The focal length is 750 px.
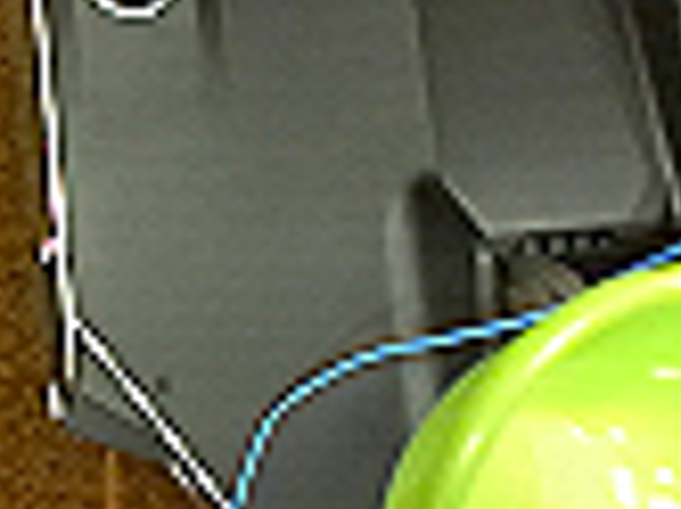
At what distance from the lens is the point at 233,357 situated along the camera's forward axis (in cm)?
41.7

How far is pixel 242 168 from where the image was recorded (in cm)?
43.4

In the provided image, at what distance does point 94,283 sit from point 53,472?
34.9 cm

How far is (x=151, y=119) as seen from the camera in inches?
16.55

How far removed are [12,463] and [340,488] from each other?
1.293 ft

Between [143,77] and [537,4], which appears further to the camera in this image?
[537,4]

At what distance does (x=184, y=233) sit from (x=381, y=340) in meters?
0.128

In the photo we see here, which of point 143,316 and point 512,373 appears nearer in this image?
point 512,373

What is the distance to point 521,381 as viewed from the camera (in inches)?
5.27

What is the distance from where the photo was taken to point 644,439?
0.156 m

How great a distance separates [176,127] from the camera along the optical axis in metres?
0.424

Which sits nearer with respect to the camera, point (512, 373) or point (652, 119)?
point (512, 373)

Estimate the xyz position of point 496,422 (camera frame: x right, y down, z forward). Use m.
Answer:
(0.027, 0.030, 0.137)

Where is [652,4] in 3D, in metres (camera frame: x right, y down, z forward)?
(0.213, -0.173, 0.549)

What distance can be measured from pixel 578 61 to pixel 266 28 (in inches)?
9.03

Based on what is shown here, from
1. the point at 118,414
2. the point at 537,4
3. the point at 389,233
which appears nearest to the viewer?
the point at 118,414

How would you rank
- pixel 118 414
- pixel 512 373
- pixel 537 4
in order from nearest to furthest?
pixel 512 373 < pixel 118 414 < pixel 537 4

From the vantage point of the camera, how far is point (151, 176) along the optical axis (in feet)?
1.373

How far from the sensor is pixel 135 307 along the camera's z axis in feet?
1.323

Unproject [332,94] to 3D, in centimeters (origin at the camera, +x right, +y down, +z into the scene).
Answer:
(-0.6, -9.6, 45.3)

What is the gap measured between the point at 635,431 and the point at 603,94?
1.422 ft

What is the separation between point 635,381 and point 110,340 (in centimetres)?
30.0

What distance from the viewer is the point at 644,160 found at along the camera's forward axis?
0.551 m
